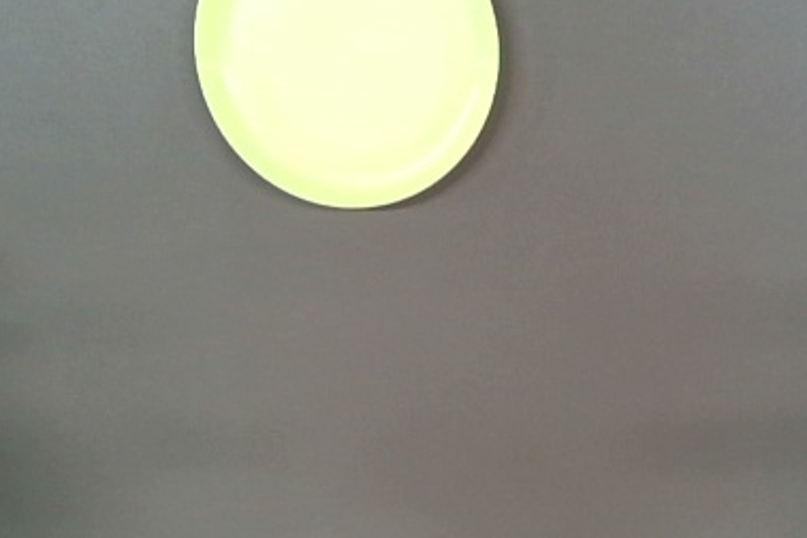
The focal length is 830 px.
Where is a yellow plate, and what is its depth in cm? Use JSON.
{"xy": [344, 20], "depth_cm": 50.6}
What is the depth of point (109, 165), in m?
0.537
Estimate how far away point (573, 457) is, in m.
0.596
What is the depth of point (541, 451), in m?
0.594
